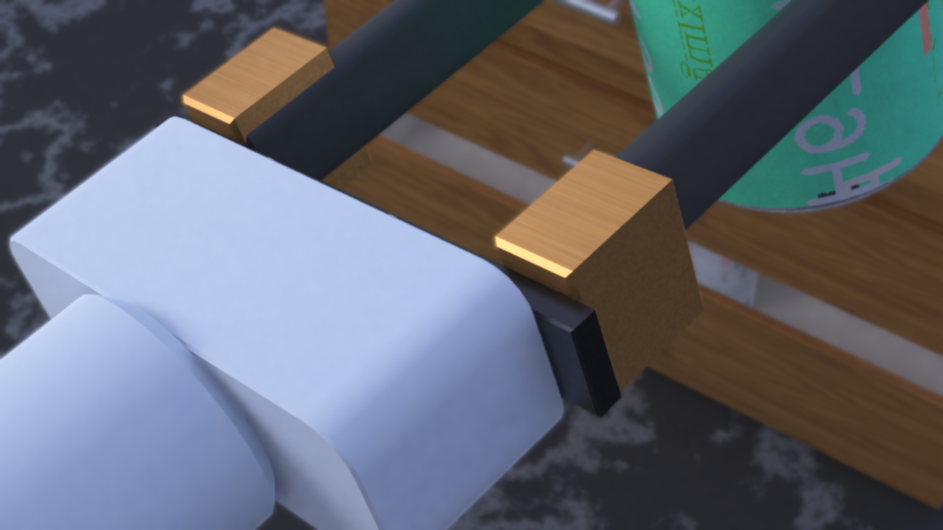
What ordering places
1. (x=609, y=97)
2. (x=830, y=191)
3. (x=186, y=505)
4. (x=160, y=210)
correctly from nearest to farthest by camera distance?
(x=186, y=505) → (x=160, y=210) → (x=830, y=191) → (x=609, y=97)

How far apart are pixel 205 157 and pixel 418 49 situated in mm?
60

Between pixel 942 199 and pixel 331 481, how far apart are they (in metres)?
1.16

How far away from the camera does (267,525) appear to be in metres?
1.52

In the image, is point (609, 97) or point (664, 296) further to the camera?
point (609, 97)

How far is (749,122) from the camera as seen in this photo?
296mm

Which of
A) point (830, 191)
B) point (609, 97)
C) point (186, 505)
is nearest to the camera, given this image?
point (186, 505)

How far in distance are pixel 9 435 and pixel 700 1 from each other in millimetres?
162

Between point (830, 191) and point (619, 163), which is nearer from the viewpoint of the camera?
point (619, 163)

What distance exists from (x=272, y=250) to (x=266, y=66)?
0.207 ft

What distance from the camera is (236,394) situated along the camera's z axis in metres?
0.26

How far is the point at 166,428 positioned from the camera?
255mm

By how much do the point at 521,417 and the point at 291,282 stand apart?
0.04 m

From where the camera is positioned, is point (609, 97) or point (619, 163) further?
point (609, 97)

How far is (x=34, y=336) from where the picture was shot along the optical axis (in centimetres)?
26.8

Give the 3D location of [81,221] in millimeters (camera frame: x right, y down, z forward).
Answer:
(-70, -8, 296)

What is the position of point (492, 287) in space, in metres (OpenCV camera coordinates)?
(0.003, 0.003, 0.255)

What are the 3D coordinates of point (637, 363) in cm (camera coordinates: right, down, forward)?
(2.8, 1.6, 27.7)

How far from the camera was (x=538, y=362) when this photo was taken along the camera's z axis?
263mm

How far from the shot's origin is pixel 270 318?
10.31 inches

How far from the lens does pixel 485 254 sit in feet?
5.51

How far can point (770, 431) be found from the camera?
5.216ft

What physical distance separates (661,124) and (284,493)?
9.0 cm
